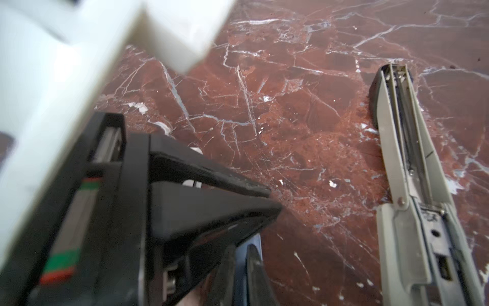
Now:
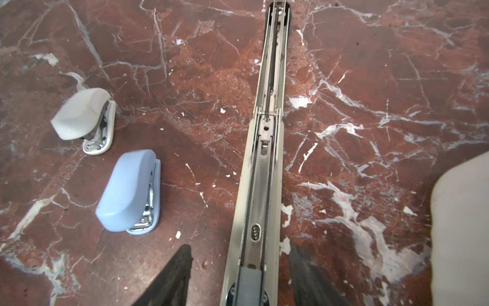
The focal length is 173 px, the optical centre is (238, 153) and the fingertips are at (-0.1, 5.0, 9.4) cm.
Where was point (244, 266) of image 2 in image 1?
out of view
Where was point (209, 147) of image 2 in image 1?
[324, 233]
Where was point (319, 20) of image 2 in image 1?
[434, 83]
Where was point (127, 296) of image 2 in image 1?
out of view
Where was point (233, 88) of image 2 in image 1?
[340, 156]
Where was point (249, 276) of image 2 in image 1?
out of view
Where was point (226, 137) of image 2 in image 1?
[345, 222]
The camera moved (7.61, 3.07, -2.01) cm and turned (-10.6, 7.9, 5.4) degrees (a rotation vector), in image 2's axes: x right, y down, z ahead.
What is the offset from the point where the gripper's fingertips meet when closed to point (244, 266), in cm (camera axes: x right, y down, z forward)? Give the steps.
In image 1: out of view, so can't triangulate
Depth by eye ≈ 9.8 cm
Right of the camera ≈ 0.4 cm
Down from the camera ≈ 6.0 cm
From the fingertips = (right, down, depth) - fingertips = (0.4, 6.0, 9.8) - (-0.1, 5.0, 9.4) = (0.5, 1.0, 0.4) cm
Between the fingers? yes
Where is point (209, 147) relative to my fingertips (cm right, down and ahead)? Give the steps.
In image 1: (324, 233)
Lens distortion: small
Corrected for the turn = (324, 233) rotated by (10.6, -7.9, -5.4) degrees = (297, 187)
Disparity in x = 297 - 209 = 88 px
Pixels from centre = 297 - 238 = 59 px
Depth = (focal length * move right - pixels from centre * move ahead) / disparity = (173 * 7.61 - 59 * (-2.01)) / 88 = (1316.53 - (-118.59)) / 88 = 1435.12 / 88 = 16.3 cm
Right of the camera = (x - centre x) * depth / focal length = (209 - 238) * 16.3 / 173 = -2.7 cm
Down from the camera = (y - centre y) * depth / focal length = (147 - 153) * 16.3 / 173 = -0.6 cm
From the fingertips = (right, down, depth) - fingertips = (-2.7, -0.6, 16.3) - (-0.1, 5.0, 9.4) = (-2.6, -5.6, 6.9) cm
Between the fingers? no
